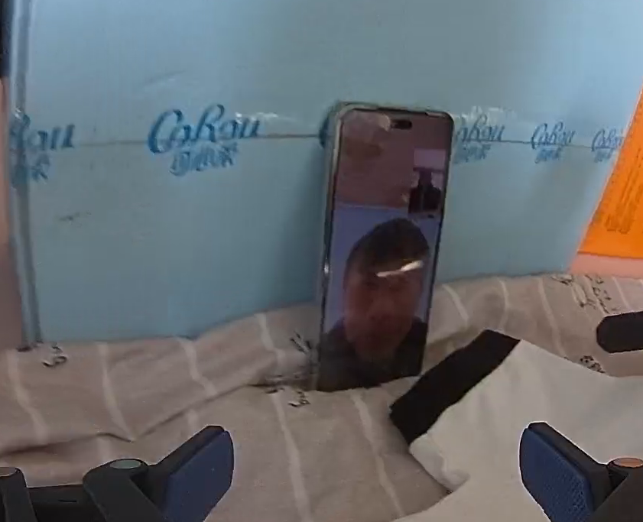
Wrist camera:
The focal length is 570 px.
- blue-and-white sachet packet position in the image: not found
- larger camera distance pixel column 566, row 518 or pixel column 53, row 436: pixel column 53, row 436
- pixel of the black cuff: column 445, row 385
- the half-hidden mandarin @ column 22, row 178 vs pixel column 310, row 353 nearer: no half-hidden mandarin visible
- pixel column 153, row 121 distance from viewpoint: 237 millimetres
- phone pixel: column 380, row 244
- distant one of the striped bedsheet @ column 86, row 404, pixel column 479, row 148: pixel column 479, row 148
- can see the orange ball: NO
